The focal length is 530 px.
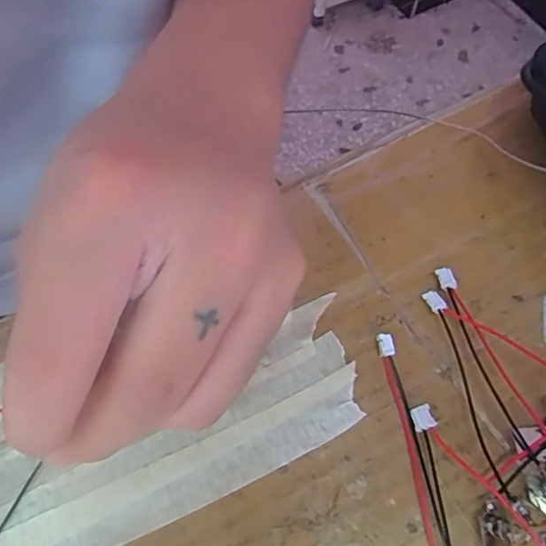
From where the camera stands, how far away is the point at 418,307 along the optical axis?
0.592 feet

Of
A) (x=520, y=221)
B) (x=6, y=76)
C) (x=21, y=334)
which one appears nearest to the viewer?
(x=21, y=334)

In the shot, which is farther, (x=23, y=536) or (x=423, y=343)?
(x=423, y=343)

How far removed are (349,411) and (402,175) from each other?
92 mm

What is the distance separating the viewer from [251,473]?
156 millimetres

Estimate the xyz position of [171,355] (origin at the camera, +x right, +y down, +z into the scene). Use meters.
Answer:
(-0.024, 0.019, 0.121)

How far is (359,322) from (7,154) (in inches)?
8.51

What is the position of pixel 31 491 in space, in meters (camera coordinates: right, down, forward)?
(-0.072, 0.065, 0.150)

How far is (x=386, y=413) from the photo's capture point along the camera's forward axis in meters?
0.166

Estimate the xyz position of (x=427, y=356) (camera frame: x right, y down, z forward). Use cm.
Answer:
(4.9, 2.7, 17.4)

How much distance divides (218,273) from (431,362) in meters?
0.089

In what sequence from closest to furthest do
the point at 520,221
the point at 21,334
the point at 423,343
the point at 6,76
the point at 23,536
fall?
1. the point at 21,334
2. the point at 23,536
3. the point at 423,343
4. the point at 520,221
5. the point at 6,76

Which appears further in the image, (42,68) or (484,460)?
(42,68)

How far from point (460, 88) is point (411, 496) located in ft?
4.160

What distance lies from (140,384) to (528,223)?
0.149 m

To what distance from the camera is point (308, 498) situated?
15.4 centimetres

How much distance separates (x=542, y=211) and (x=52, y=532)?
0.195 metres

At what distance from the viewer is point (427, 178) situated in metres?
0.205

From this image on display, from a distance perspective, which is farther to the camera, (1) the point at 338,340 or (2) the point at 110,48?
(2) the point at 110,48

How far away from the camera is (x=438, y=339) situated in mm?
175

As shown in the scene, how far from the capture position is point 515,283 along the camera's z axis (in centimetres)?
18.7

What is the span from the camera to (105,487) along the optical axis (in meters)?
0.152

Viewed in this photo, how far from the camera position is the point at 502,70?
4.172 feet
